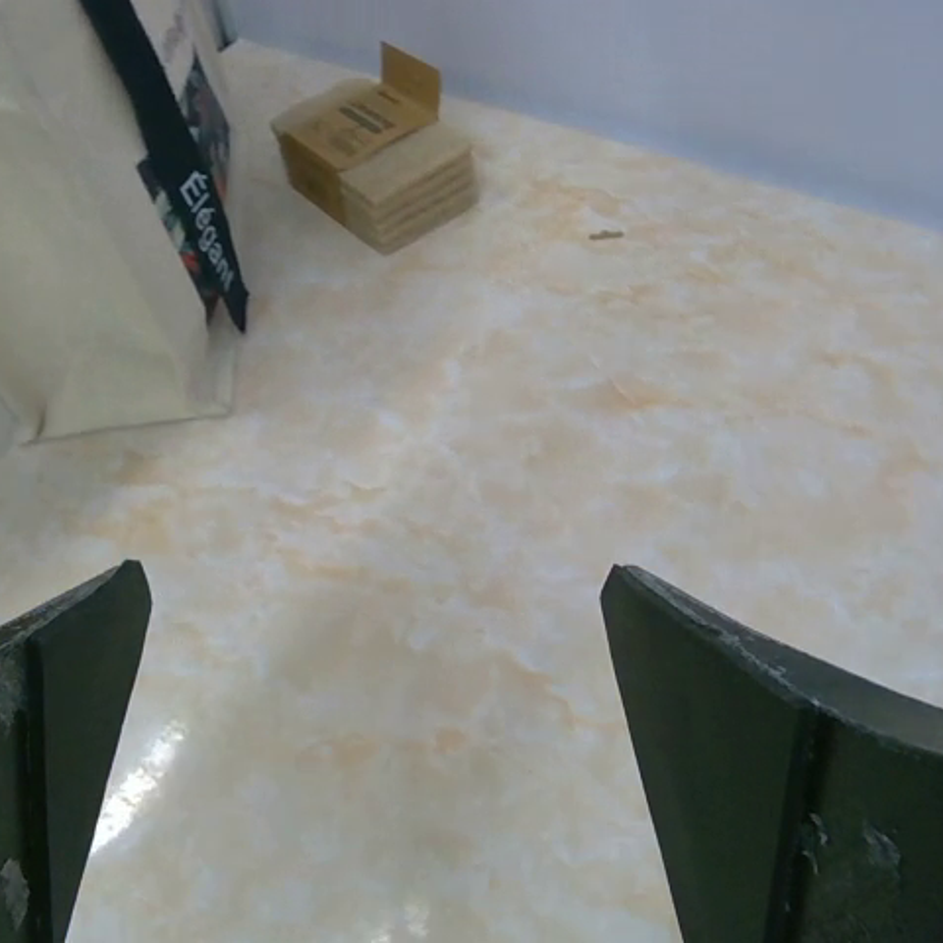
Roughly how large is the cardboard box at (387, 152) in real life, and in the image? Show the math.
Actual span ≈ 11.6 cm
Endpoints: (314, 203), (437, 118)
Span in pixels = √((437 - 314)² + (203 - 118)²) = 150 px
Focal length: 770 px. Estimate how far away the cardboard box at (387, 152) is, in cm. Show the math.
Depth = focal length · actual span / span in pixels = 770 · 11.6 / 150 = 59.5 cm
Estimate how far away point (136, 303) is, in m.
0.433
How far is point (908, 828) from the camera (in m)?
0.064
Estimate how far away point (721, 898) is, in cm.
9.9
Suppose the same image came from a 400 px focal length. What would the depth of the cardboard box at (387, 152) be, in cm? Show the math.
Depth = focal length · actual span / span in pixels = 400 · 11.6 / 150 = 30.9 cm
